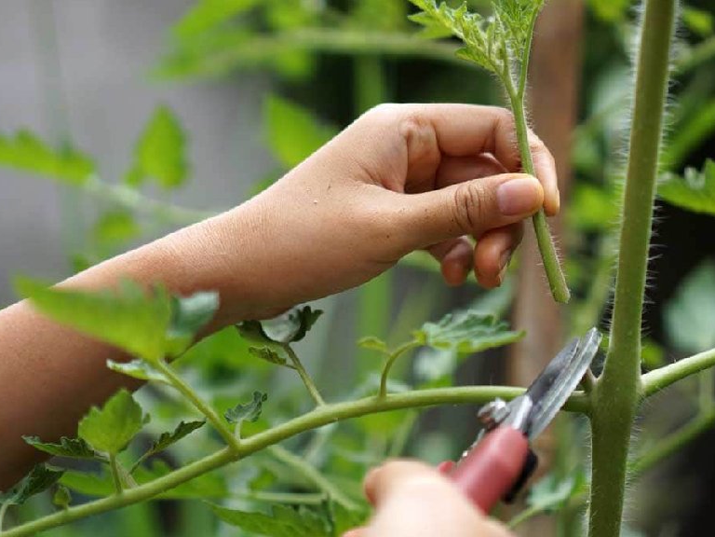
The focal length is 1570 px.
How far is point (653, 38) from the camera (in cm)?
64.1
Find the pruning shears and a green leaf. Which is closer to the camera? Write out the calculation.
Pruning shears: pixel (518, 429), depth ~ 66.3 cm
Green leaf: pixel (108, 314), depth ~ 56.6 cm
Depths: 56.6 < 66.3
Closer: green leaf
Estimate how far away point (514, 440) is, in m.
0.654
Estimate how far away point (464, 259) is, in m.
0.809
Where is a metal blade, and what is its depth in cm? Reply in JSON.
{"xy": [559, 381], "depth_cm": 68.2}
